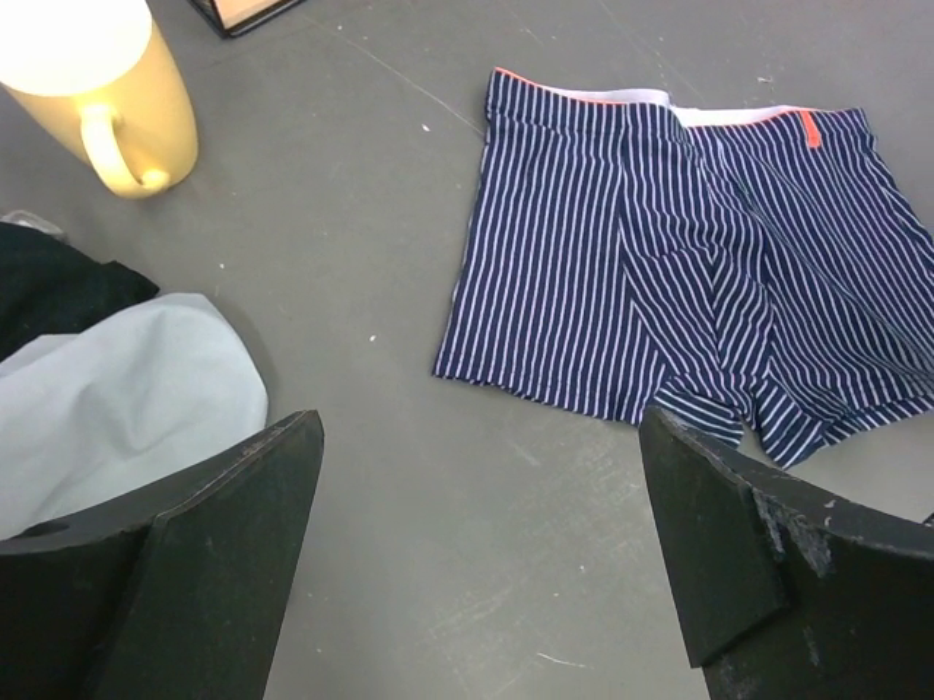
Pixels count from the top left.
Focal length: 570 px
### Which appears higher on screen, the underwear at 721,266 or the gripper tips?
The underwear at 721,266

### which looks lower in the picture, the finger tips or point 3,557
Point 3,557

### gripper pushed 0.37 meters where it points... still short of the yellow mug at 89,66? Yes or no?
No

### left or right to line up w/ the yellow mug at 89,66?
Left

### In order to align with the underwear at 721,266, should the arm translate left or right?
Right

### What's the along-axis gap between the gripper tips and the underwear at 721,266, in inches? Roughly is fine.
Approx. 8 inches

